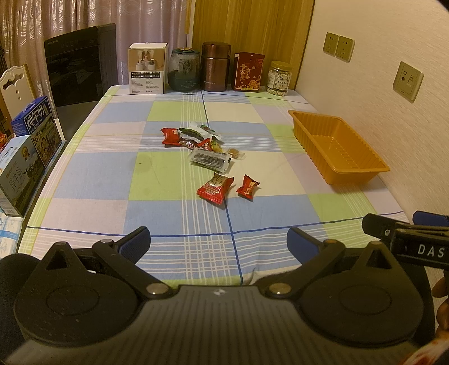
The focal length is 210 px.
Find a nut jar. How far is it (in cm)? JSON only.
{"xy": [278, 79], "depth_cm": 77.9}
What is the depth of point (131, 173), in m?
0.41
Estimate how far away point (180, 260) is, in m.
0.29
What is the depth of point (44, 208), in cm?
30.5
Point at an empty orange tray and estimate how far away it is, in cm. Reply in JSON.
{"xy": [337, 146], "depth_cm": 57.7}
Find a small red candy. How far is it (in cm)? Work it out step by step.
Position in the image: (247, 187)
Edge pixels: (243, 197), (252, 178)
Apparent span = √((252 − 243)² + (197 − 178)²) = 21 px
True span ≈ 4.1 cm
Distance from the camera = focal length × true span ÷ apparent span = 210 × 4.1 ÷ 21 = 41.0 cm
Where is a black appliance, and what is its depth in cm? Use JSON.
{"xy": [78, 64], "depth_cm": 71.1}
